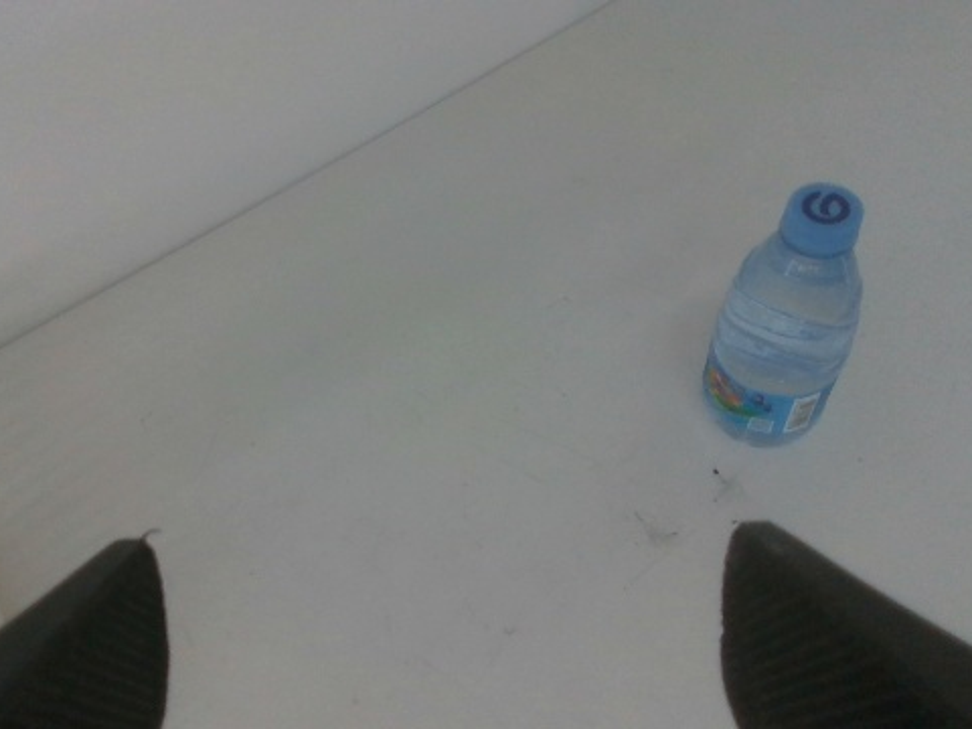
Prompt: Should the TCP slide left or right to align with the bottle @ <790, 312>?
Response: right

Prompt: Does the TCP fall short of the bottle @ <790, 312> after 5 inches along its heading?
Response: yes

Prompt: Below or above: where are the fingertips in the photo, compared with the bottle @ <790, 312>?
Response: below

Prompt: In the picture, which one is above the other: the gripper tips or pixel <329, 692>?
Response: the gripper tips

